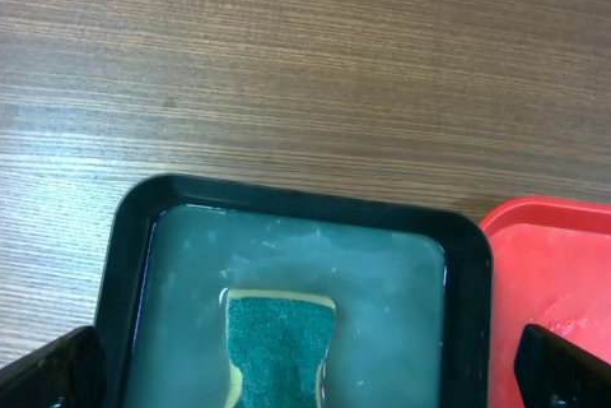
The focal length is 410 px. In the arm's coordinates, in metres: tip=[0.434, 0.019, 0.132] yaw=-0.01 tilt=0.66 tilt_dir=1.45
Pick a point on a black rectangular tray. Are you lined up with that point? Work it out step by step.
Black rectangular tray: at (167, 190)
Spot straight below the gripper: (289, 316)
Offset right in the image ~ -0.065 m
Offset up in the image ~ 0.062 m
Image right, in the arm's axes = (cos(yaw), sin(yaw)) = (cos(-0.01), sin(-0.01)) = (1.000, -0.010)
Image up, in the arm's axes = (-sin(yaw), cos(yaw)) = (0.010, 1.000)
Move = offset right * image right + offset up * image up = -0.065 * (1.000, -0.010) + 0.062 * (0.010, 1.000) = (-0.064, 0.063) m
Goal = tip + move = (0.434, 0.019) + (-0.064, 0.063) = (0.370, 0.082) m
Distance to move = sqrt((-0.064)**2 + 0.063**2) = 0.090 m
Lined up (within 0.02 m)? 0.090 >= 0.02, so no
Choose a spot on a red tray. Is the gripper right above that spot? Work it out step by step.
Red tray: at (606, 269)
Spot straight below the gripper: (289, 316)
Offset right in the image ~ 0.198 m
Offset up in the image ~ 0.026 m
Image right, in the arm's axes = (cos(yaw), sin(yaw)) = (cos(-0.01), sin(-0.01)) = (1.000, -0.010)
Image up, in the arm's axes = (-sin(yaw), cos(yaw)) = (0.010, 1.000)
Move = offset right * image right + offset up * image up = 0.198 * (1.000, -0.010) + 0.026 * (0.010, 1.000) = (0.198, 0.024) m
Goal = tip + move = (0.434, 0.019) + (0.198, 0.024) = (0.632, 0.043) m
Distance to move = sqrt(0.198**2 + 0.024**2) = 0.199 m
Lined up (within 0.02 m)? 0.199 >= 0.02, so no
